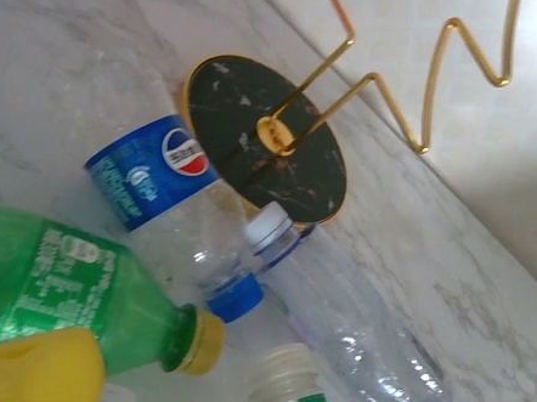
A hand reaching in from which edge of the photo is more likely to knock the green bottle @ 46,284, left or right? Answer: left
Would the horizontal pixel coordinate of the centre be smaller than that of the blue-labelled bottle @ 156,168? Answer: no
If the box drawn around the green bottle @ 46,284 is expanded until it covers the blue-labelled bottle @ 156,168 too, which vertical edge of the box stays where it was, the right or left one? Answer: left
